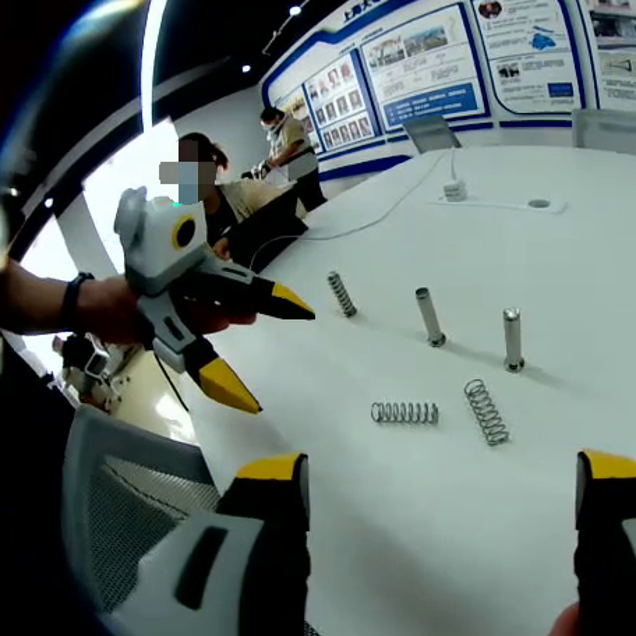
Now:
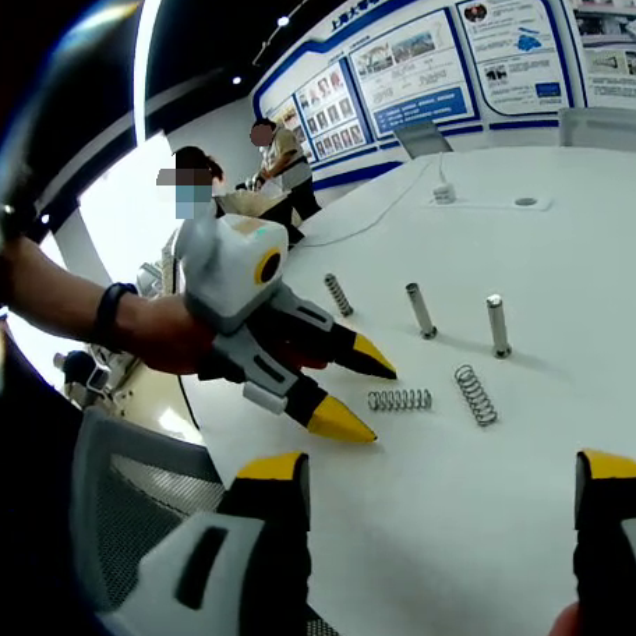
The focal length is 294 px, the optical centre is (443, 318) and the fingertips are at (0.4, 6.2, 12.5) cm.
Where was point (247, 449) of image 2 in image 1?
[246, 449]
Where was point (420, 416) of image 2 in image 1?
[426, 431]
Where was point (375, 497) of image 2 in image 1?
[377, 503]
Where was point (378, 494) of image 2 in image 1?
[380, 501]
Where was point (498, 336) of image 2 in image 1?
[512, 350]
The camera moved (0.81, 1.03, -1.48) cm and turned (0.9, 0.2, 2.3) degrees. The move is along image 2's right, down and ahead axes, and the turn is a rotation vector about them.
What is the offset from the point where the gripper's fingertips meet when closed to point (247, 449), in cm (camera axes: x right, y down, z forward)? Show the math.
In image 1: (246, 449)
Lens distortion: too large to triangulate
Depth ≈ 22.3 cm
Right of the camera ≈ -19.5 cm
Down from the camera ≈ 13.1 cm
From the fingertips = (right, down, depth) - fingertips = (-19.5, 13.1, 22.3) - (0.4, 6.2, 12.5) = (-19.9, 6.9, 9.8) cm
Between the fingers? no
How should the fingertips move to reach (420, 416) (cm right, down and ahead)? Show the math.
In image 1: (426, 431)
Lens distortion: too large to triangulate
Depth ≈ 22.0 cm
Right of the camera ≈ -1.8 cm
Down from the camera ≈ 7.6 cm
From the fingertips = (right, down, depth) - fingertips = (-1.8, 7.6, 22.0) - (0.4, 6.2, 12.5) = (-2.2, 1.4, 9.5) cm
Between the fingers? no
